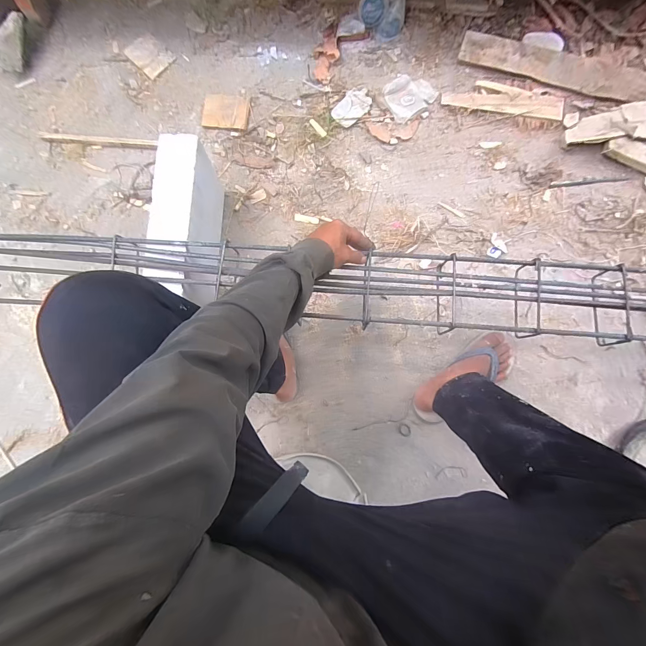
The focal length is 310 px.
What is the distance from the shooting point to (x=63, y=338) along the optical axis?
29.3 centimetres

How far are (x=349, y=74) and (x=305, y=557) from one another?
105.6 cm

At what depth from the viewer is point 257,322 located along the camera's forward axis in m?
0.344

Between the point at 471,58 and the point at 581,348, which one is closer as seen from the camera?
the point at 581,348

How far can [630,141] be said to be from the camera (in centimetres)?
76.3

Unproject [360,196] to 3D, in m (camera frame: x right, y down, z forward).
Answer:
(0.096, -0.324, 0.803)

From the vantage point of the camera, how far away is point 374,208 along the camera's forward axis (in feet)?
2.620

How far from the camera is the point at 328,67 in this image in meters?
0.846

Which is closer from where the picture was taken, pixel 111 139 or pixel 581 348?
pixel 581 348

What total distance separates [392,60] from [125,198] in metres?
0.802

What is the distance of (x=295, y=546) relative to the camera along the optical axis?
32.4 centimetres

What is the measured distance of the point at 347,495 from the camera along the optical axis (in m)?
0.679

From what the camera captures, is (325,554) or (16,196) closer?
(325,554)

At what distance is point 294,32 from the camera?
86.7 centimetres

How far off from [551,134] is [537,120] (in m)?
0.052

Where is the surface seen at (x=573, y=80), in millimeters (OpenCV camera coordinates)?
(643, -620, 801)

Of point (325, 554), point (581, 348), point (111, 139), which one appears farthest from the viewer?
point (111, 139)

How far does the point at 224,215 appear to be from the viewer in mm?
803

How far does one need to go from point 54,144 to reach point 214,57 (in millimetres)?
484

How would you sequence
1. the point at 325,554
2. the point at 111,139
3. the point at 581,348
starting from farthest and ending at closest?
the point at 111,139, the point at 581,348, the point at 325,554

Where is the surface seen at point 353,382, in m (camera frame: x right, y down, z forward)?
(0.074, 0.143, 0.747)

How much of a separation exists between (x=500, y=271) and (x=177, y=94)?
97.4 centimetres

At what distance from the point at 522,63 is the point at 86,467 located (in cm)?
118.2
